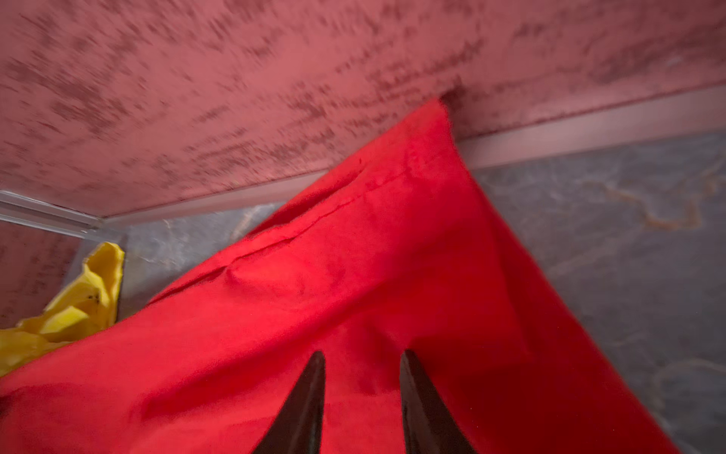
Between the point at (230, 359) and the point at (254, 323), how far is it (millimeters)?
Best guess: 29 millimeters.
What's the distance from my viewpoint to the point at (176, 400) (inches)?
Somewhere near 7.0 inches.
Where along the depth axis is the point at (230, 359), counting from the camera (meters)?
0.168 meters or so.
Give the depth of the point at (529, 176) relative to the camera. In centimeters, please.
Its depth is about 12.0 centimeters.
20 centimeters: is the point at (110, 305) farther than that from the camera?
Yes
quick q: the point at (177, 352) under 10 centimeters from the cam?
No
